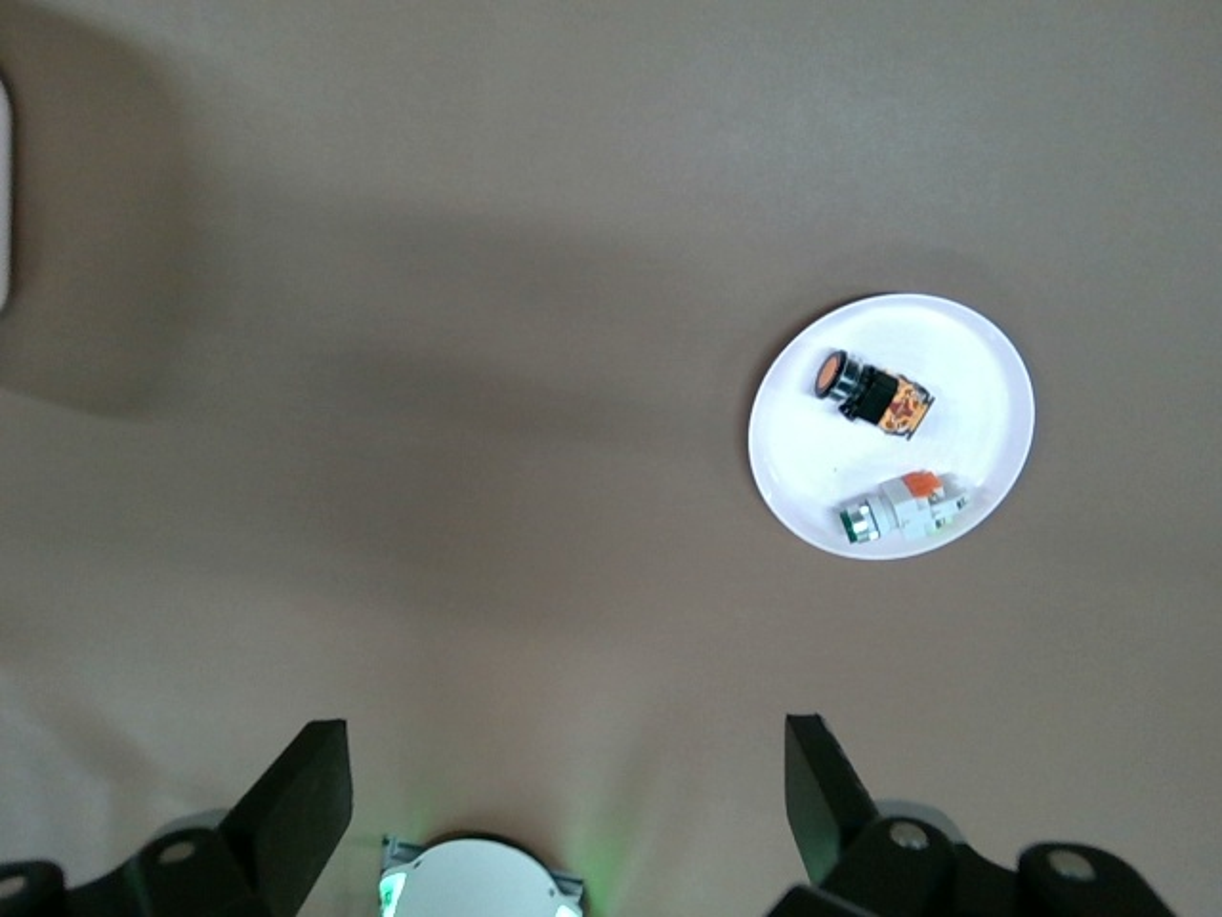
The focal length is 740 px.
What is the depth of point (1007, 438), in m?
0.491
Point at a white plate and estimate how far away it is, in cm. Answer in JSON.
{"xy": [816, 459], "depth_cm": 51.0}
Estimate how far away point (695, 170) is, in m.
0.453
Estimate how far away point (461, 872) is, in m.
0.637
